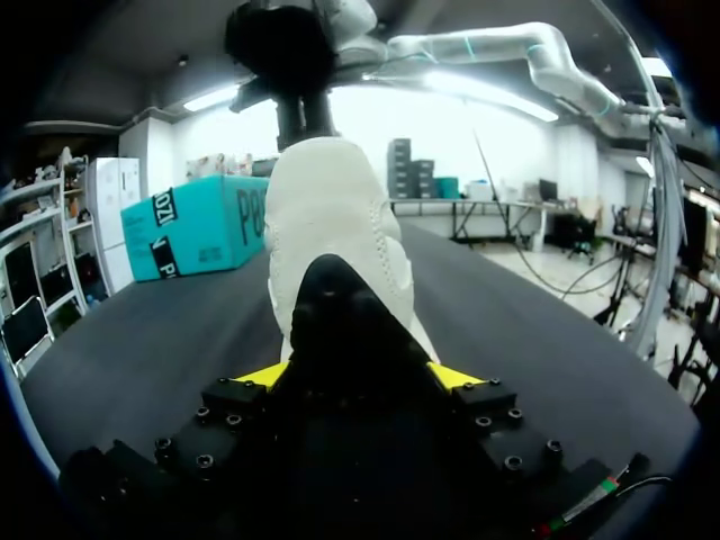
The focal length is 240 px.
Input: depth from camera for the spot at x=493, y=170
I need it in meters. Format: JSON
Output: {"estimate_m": 2.94}
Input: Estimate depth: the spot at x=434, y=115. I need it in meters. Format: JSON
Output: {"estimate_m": 2.64}
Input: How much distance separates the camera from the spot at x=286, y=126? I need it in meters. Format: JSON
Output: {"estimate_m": 0.16}
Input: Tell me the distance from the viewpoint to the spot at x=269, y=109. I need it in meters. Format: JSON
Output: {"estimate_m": 2.49}
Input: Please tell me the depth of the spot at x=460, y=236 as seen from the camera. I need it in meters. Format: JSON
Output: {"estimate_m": 3.39}
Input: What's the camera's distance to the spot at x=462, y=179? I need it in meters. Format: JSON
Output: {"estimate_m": 2.96}
